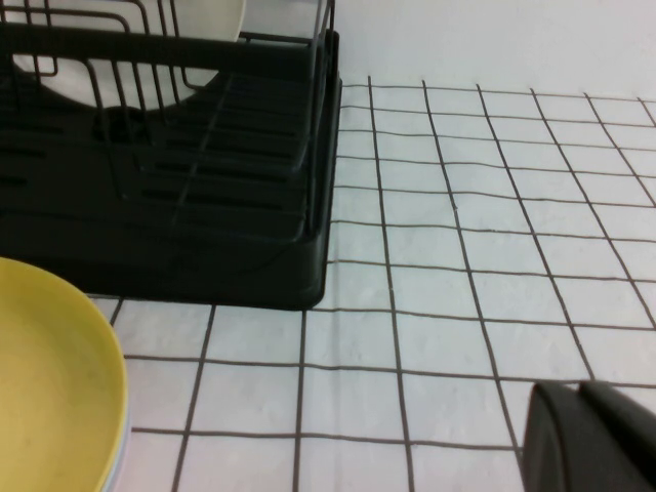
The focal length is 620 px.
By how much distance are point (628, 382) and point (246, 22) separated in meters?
0.429

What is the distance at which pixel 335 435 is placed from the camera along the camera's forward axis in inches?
12.04

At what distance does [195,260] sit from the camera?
0.343 meters

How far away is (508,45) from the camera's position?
0.581m

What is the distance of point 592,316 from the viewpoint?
1.249ft

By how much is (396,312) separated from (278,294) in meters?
0.071

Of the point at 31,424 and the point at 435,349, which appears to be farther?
the point at 435,349

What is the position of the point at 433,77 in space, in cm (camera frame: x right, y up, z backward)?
(10.9, 17.0, -60.1)

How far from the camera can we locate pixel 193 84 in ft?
1.644

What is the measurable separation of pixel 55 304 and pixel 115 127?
5.85 inches

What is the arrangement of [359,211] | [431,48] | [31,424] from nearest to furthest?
[31,424] < [359,211] < [431,48]

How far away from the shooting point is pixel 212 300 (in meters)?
0.360

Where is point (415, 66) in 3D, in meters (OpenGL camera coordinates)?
(0.092, 0.179, -0.595)

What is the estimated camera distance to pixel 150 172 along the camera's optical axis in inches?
15.25

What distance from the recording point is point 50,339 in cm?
31.1

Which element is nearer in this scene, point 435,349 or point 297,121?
point 435,349

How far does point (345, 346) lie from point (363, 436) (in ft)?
0.180

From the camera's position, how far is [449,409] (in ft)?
1.055

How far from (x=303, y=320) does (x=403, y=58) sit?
0.334 metres

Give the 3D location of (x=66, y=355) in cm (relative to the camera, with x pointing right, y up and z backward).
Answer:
(-12.4, -5.0, -30.6)

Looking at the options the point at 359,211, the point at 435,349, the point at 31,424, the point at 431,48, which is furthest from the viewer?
the point at 431,48

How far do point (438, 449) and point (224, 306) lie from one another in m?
0.142
